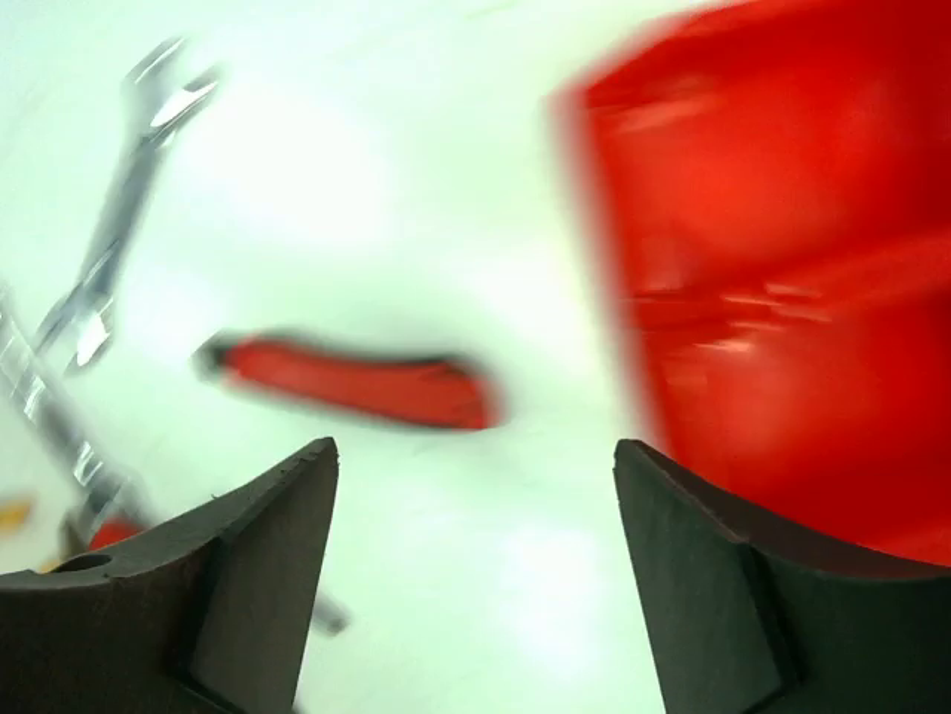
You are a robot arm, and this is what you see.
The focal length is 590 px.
<question>How far apart sideways are the gripper tips and the red utility knife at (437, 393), and in what direction? (Unit: centimeters)</question>
<answer>2.0 centimetres left</answer>
<question>how far r the fingers from the red tray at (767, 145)
(Unit: centimeters)</question>
<answer>24.7 centimetres</answer>
<question>What lateral offset separates the silver wrench at (164, 104) from the gripper's fingertips? (Unit: centimeters)</question>
<answer>15.9 centimetres left</answer>
<question>24 centimetres forward along the gripper axis — would that still leave it short of the red utility knife? Yes or no?</question>
<answer>no</answer>
